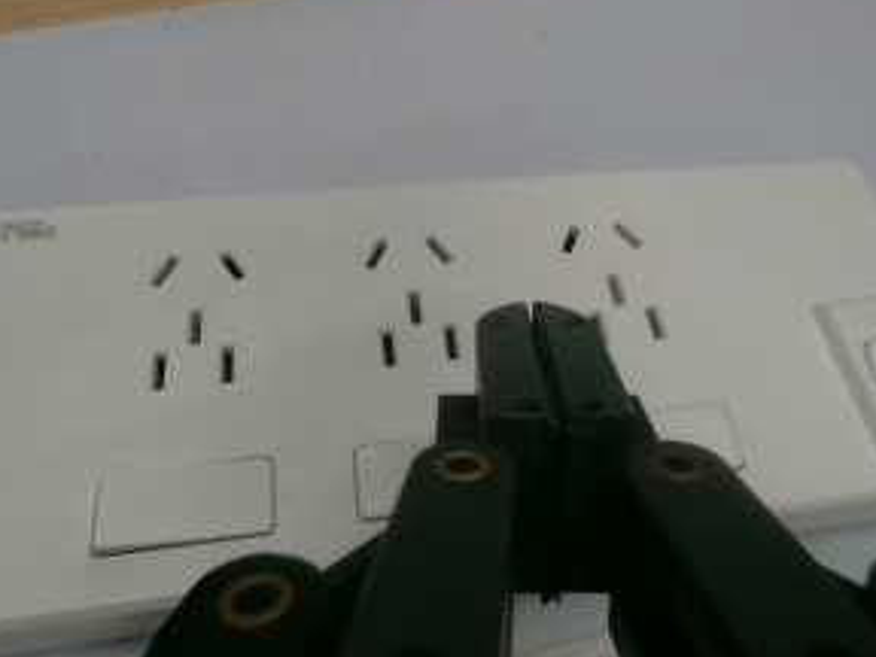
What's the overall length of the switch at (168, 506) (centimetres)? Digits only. 2.9
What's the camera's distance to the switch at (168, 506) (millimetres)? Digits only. 112
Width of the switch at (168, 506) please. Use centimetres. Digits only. 1.4
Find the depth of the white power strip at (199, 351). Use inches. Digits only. 5.0
